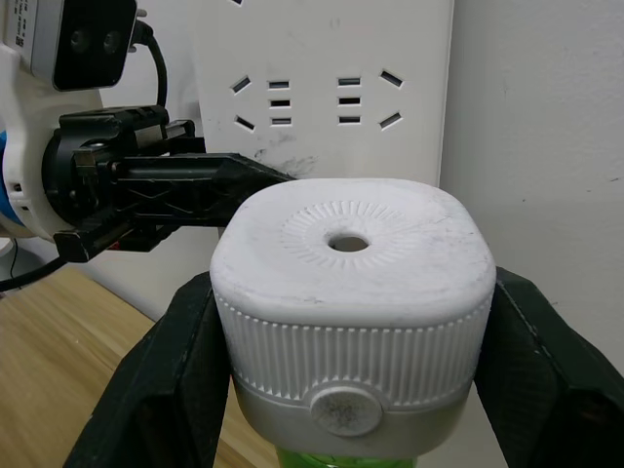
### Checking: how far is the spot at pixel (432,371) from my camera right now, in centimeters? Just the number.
6.7

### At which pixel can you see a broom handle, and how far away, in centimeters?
broom handle not visible

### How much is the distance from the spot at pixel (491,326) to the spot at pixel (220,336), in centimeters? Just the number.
5.7

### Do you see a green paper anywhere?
no

